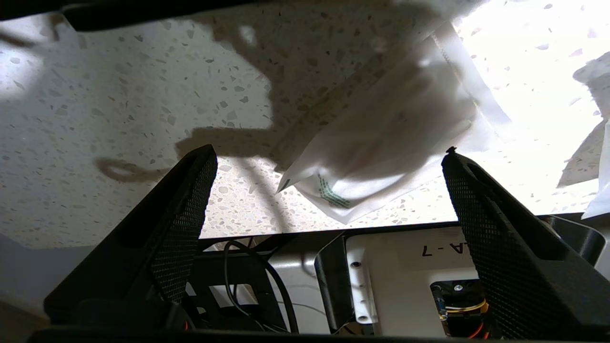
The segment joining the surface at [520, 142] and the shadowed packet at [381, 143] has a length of 2.6 in.
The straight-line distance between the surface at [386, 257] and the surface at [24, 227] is 11.1 in.
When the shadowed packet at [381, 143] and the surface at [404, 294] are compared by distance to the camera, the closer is the shadowed packet at [381, 143].
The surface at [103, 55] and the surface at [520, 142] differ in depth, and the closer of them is the surface at [103, 55].
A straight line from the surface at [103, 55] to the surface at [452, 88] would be 5.3 in long.
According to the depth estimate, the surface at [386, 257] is 11.5 in from the camera.
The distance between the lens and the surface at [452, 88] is 4.8 in.
